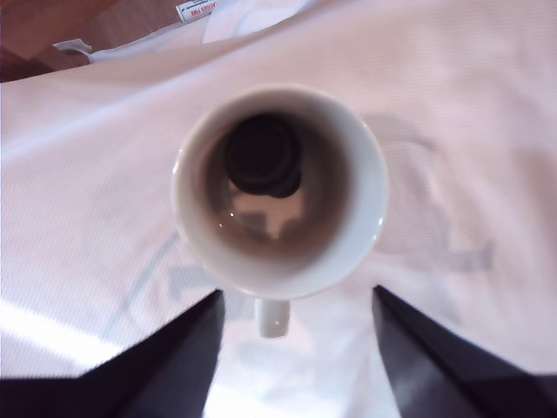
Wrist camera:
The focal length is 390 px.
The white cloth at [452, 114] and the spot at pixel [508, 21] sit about 7 centimeters from each other.
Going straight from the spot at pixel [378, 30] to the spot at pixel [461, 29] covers 6 centimeters.
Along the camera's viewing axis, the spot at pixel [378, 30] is 25 centimeters out.
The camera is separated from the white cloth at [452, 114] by 26 centimeters.
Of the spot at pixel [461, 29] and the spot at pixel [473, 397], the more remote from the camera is the spot at pixel [461, 29].
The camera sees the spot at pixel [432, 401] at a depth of 9 centimeters.
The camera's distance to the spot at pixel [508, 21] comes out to 26 centimeters.
